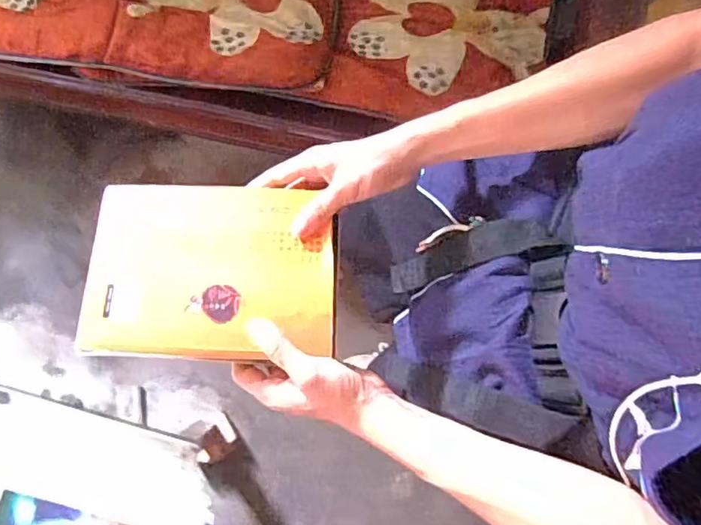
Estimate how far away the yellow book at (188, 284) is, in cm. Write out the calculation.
Endpoints: (86, 274), (335, 274)
Physical span ≈ 22.0 cm
Span in the image = 335 − 86 = 249 px
Focal length ≈ 550 px
Depth = focal length × physical span ÷ span in the image = 550 × 22.0 ÷ 249 = 48.6 cm
